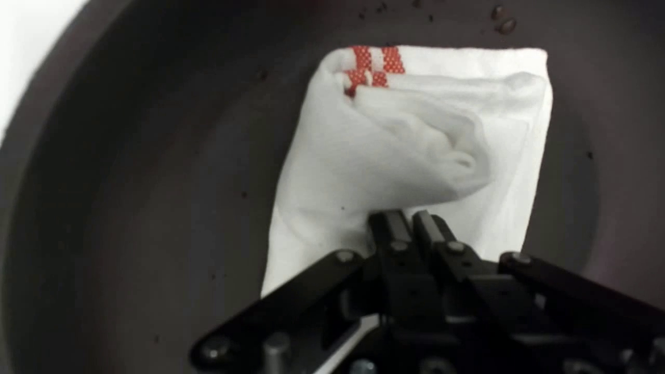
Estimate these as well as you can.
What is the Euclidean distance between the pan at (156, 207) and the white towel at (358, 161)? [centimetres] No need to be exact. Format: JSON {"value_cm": 9}
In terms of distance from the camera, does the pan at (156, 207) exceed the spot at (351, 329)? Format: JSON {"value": true}
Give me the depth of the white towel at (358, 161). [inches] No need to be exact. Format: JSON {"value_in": 6}
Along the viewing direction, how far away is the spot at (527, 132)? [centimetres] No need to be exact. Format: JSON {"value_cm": 16}
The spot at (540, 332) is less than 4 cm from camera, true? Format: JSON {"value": false}
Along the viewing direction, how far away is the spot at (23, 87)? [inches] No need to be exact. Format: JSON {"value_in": 6}
